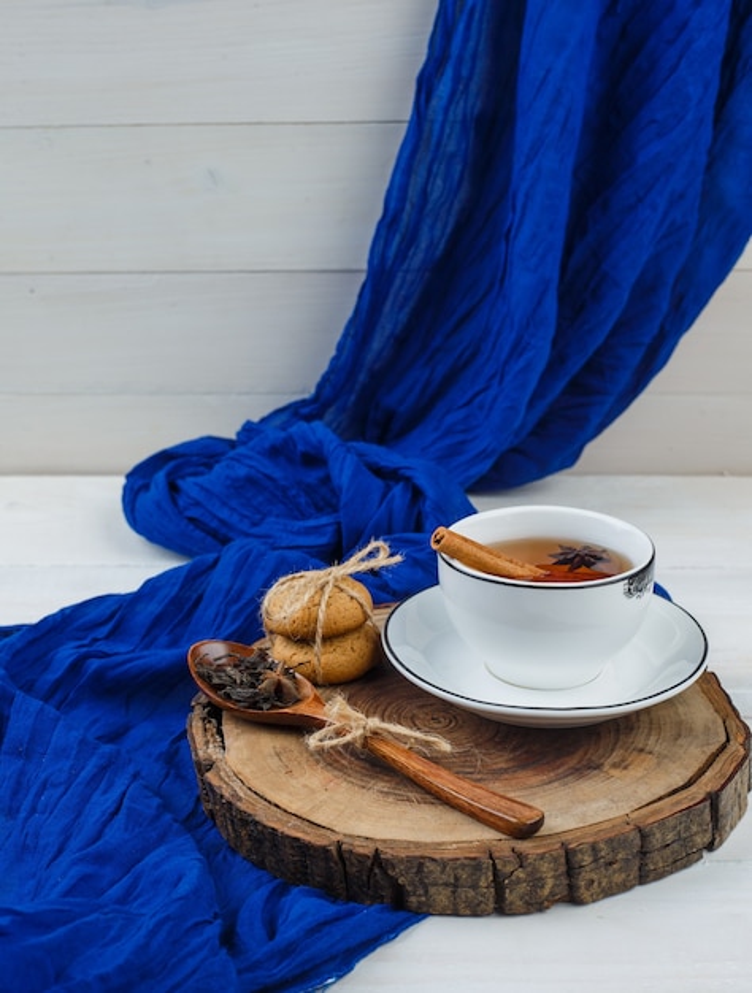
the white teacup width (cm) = 9
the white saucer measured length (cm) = 15
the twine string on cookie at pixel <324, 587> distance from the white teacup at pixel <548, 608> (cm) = 13
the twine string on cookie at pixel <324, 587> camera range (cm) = 93
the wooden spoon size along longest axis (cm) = 17
